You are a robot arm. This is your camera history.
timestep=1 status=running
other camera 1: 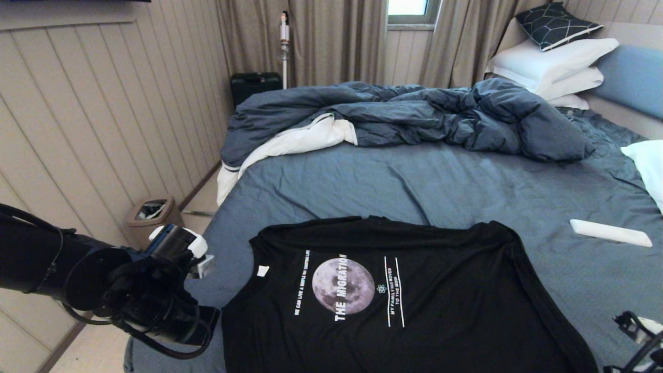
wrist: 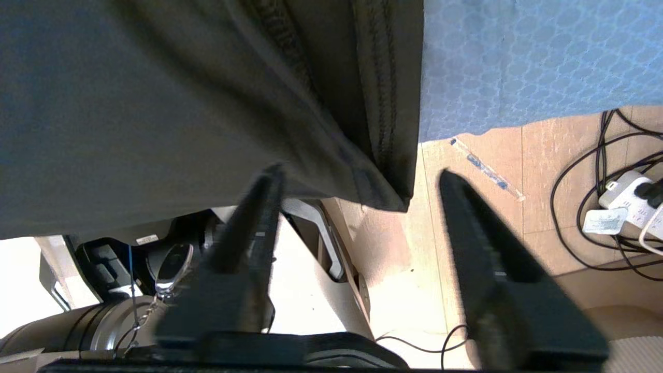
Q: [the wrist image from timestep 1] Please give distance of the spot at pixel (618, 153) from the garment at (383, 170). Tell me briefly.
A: That's roughly 76.0 cm.
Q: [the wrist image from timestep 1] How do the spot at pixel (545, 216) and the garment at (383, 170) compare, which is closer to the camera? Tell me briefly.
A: The garment at (383, 170), I think.
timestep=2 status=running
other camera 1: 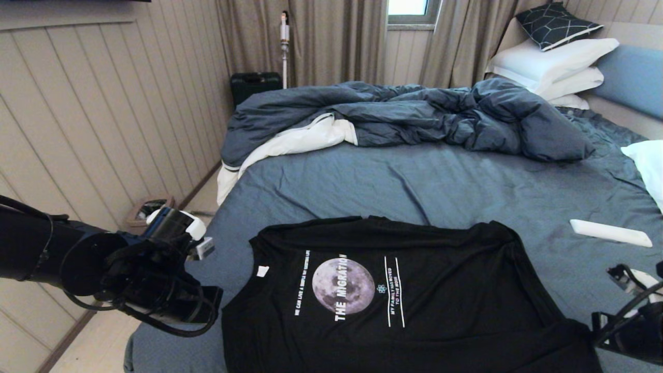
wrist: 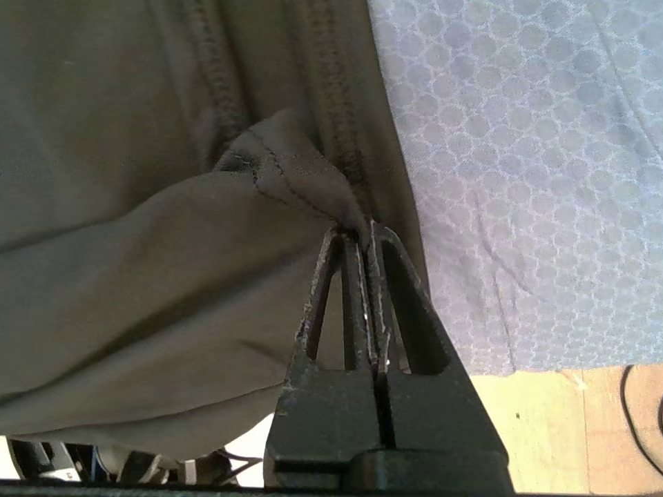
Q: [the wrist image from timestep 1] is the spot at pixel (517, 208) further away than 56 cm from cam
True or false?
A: true
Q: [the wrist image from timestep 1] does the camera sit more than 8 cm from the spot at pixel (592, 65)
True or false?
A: true
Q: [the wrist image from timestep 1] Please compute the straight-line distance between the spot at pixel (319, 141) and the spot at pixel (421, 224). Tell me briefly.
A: About 68.1 cm apart.
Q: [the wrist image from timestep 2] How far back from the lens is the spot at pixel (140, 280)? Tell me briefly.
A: About 14.8 cm from the camera.
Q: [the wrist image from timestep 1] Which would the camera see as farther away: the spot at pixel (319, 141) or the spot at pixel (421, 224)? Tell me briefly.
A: The spot at pixel (421, 224).
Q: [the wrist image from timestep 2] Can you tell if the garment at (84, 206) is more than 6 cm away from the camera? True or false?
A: true
